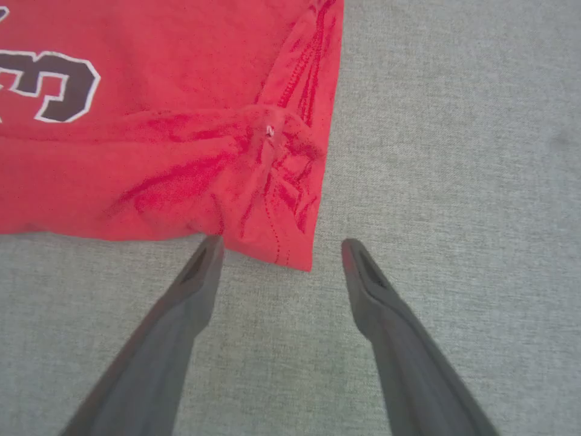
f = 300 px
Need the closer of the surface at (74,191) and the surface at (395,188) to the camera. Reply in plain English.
Looks like the surface at (74,191).

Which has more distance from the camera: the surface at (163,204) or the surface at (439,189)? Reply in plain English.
The surface at (439,189) is the farther one.

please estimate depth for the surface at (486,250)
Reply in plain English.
Maybe 15.6 centimeters.

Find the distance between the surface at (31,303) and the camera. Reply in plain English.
Maybe 13.9 centimeters.

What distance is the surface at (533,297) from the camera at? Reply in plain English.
I'd estimate 15.3 centimeters.

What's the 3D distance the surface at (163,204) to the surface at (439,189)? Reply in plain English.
Close to 14.0 centimeters.

